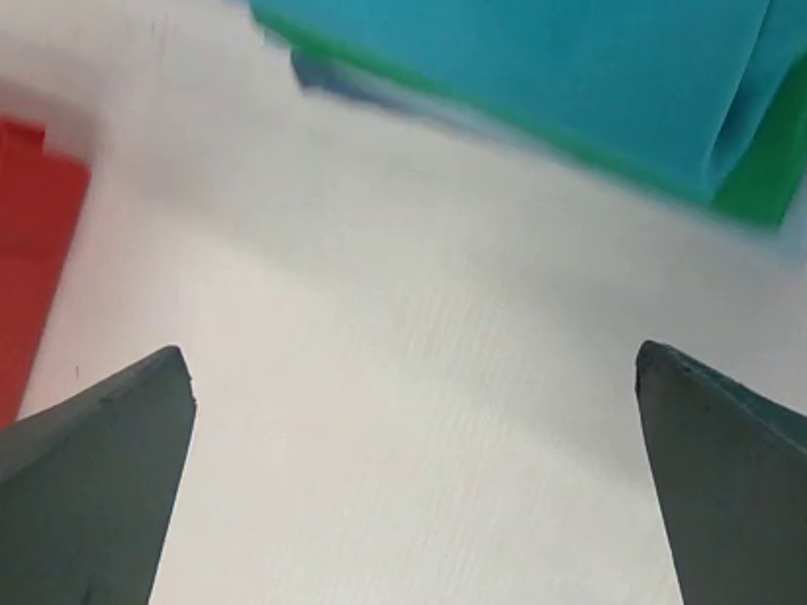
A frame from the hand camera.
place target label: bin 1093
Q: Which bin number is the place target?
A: bin 1093
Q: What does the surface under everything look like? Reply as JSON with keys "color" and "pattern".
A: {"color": "off-white", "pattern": "mostly plain with faint streaks"}
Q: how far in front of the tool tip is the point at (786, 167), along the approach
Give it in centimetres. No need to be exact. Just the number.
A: 9
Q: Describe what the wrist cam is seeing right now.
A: Two dark gripper fingers come in from the lower left and lower right, with nothing held between them. At the top there's a teal, cloth-like item over something green, and a red object is partly visible at the left edge. The middle of the view is empty and pale.
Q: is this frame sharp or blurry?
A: Blurry, soft focus
